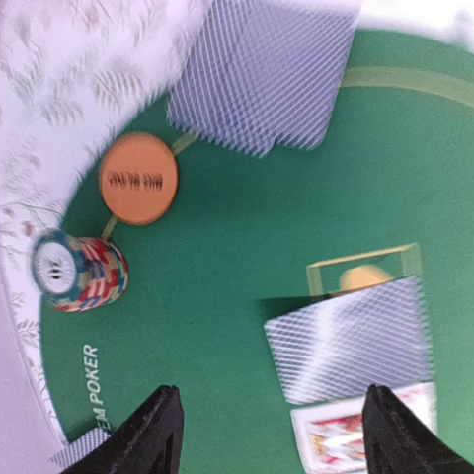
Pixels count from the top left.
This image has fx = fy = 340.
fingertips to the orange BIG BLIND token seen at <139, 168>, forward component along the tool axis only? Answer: 11.6 centimeters.
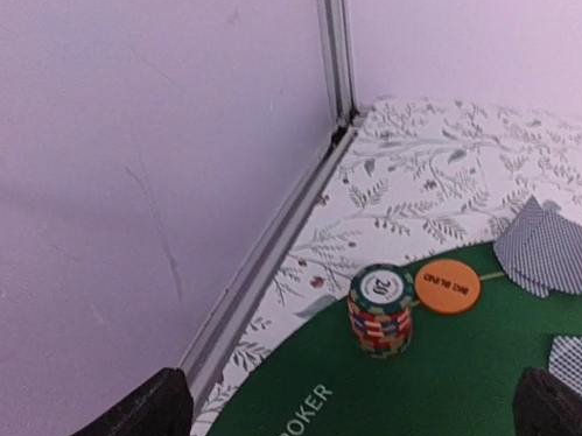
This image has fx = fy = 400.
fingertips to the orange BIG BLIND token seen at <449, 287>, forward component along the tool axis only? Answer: 16.0 centimeters.
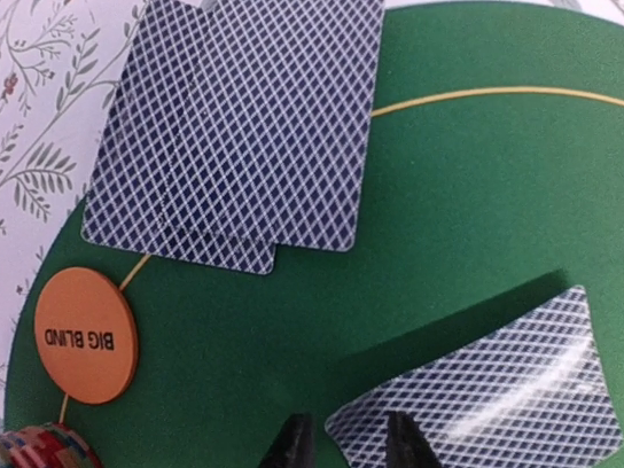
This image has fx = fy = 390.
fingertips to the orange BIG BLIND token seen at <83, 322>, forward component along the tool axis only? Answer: 2.4 centimeters.
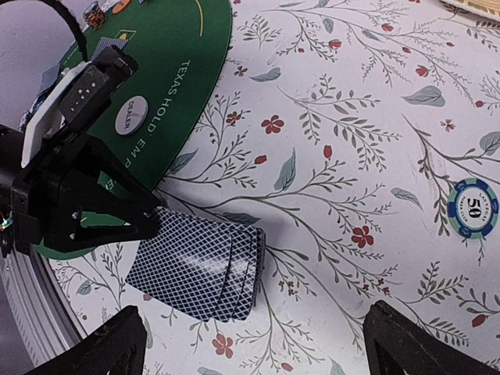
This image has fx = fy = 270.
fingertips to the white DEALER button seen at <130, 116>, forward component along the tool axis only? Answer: 20.4 centimeters.
